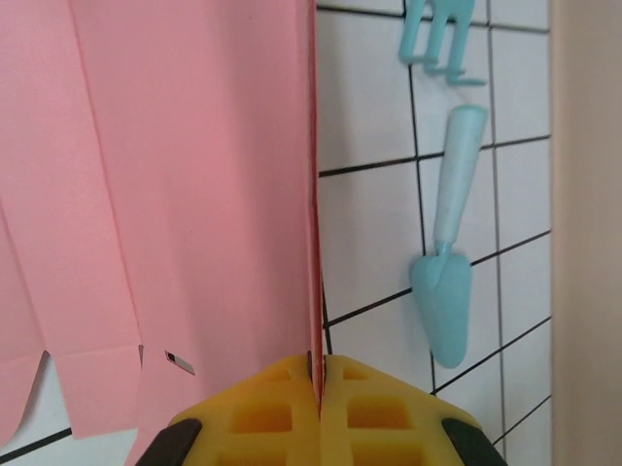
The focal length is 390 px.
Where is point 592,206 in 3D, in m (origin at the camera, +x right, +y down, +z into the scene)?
(0.298, -0.033, 0.402)

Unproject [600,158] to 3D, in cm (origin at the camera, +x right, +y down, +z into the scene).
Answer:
(29.6, -8.0, 38.8)

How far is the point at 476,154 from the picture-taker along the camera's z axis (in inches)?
11.04

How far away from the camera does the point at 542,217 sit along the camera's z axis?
399 millimetres

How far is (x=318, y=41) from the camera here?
0.234 m

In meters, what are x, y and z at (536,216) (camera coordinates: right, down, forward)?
(0.233, -0.022, 0.393)

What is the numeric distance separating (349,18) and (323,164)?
0.312ft

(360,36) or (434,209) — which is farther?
(434,209)

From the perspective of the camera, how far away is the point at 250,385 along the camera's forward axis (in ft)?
0.244

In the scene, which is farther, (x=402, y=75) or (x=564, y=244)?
(x=564, y=244)

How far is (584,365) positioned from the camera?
0.442m

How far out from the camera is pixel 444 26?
0.938ft

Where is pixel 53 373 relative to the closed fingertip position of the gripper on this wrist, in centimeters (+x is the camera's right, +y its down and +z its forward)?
(-12.1, 2.9, 8.3)

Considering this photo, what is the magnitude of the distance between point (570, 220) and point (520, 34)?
20.6 cm

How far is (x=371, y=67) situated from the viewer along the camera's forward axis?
10.15 inches

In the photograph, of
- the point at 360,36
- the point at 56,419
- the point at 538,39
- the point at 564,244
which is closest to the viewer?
the point at 56,419

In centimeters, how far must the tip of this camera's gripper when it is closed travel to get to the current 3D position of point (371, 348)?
20.1

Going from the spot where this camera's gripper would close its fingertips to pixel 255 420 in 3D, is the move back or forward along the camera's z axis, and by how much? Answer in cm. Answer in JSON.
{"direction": "back", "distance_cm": 2.2}

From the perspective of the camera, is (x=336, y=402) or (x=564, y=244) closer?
(x=336, y=402)

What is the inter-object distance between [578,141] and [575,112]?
0.099 ft

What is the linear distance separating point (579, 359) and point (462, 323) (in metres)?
0.243

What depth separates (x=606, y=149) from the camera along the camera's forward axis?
1.253 feet

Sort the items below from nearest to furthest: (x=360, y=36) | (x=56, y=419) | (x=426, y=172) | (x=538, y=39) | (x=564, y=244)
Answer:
(x=56, y=419) < (x=360, y=36) < (x=426, y=172) < (x=538, y=39) < (x=564, y=244)

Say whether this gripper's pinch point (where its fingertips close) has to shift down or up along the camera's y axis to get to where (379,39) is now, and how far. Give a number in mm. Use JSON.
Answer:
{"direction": "up", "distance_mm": 169}

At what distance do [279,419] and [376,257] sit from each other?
0.703ft

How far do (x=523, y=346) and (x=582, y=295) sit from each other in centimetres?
9.8

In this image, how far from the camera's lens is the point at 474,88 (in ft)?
1.045
